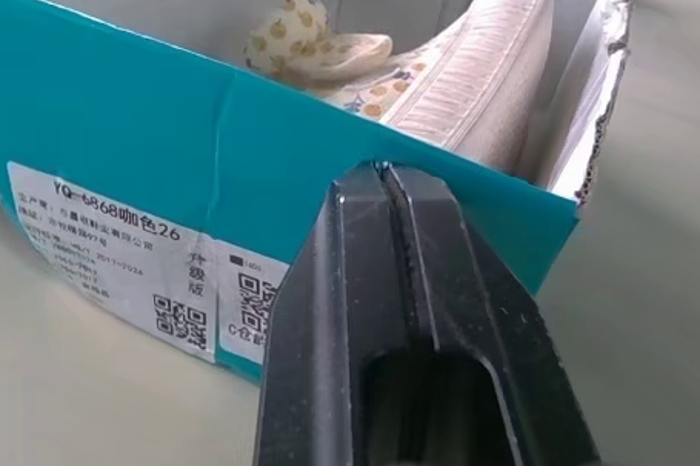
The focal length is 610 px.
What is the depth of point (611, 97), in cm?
13.2
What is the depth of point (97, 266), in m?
0.155
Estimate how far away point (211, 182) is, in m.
0.122
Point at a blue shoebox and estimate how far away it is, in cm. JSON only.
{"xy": [162, 171], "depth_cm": 12.7}
